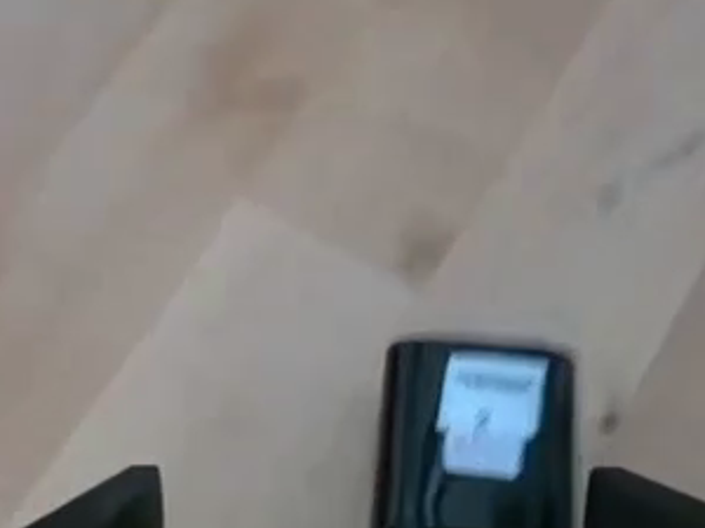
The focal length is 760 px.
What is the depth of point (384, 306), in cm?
15.8
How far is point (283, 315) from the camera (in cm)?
16.0
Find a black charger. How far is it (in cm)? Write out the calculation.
Pixel: (471, 524)
Endpoints: (375, 507), (569, 519)
Span in the image = sqrt((569 - 375)^2 + (519 - 507)^2) = 194 px
True span: about 2.9 cm
Depth = focal length * true span / span in the image = 760 * 2.9 / 194 = 11.4 cm
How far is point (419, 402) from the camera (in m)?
0.120
